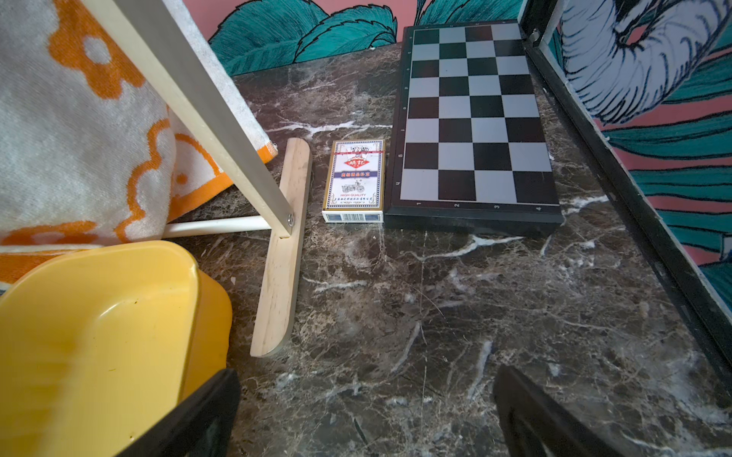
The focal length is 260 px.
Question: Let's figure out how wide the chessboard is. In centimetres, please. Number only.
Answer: 13.9

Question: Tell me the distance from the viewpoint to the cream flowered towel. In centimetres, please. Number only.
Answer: 17.7

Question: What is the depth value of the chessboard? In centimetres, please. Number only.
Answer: 23.3

